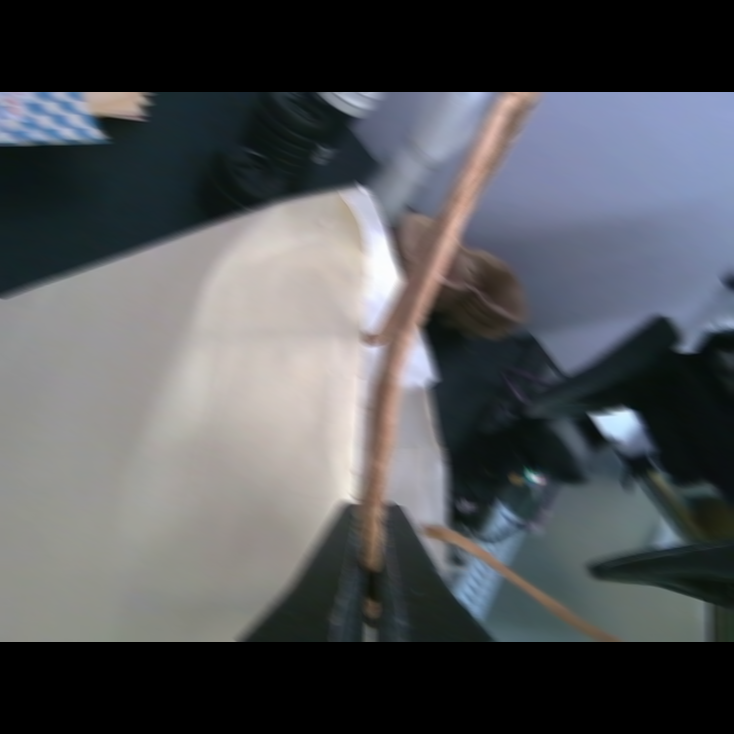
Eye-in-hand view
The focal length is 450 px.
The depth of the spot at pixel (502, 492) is 56cm.
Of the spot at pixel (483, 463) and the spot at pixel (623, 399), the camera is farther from the spot at pixel (483, 463).
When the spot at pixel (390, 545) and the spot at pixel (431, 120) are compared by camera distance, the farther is the spot at pixel (431, 120).
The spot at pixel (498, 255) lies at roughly 76cm from the camera.
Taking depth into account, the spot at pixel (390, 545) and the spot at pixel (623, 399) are 22cm apart.
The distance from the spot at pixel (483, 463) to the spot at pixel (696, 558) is 38cm.
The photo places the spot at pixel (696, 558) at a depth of 17cm.
